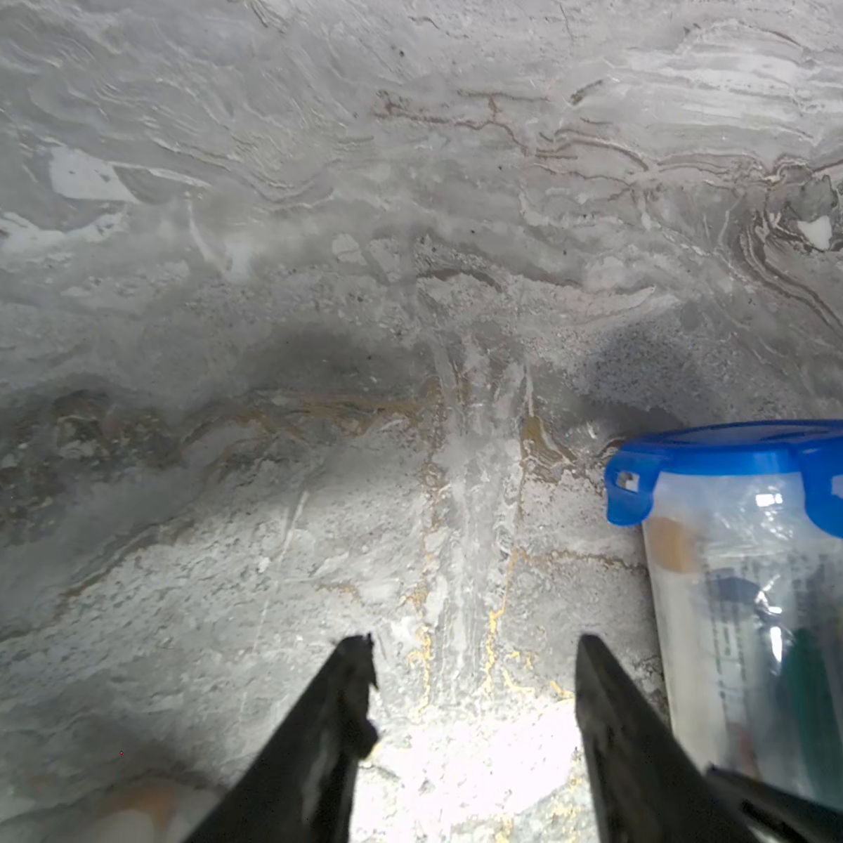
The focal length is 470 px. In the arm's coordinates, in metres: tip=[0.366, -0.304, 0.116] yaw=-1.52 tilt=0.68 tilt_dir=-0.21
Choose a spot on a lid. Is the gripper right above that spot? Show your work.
Lid: at (837, 472)
Spot straight below the gripper: (422, 578)
Gap right in the image: about 0.114 m
Gap up in the image: about 0.037 m
Image right, in the arm's axes = (cos(yaw), sin(yaw)) = (cos(-1.52), sin(-1.52)) = (0.051, -0.999)
Image up, in the arm's axes = (-sin(yaw), cos(yaw)) = (0.999, 0.051)
Move = gap right * image right + gap up * image up = 0.114 * (0.051, -0.999) + 0.037 * (0.999, 0.051) = (0.043, -0.112) m
Goal = tip + move = (0.366, -0.304) + (0.043, -0.112) = (0.409, -0.416) m
Length of the move = sqrt(0.043^2 + (-0.112)^2) = 0.120 m
Lined up (within 0.02 m)? 0.120 >= 0.02, so no
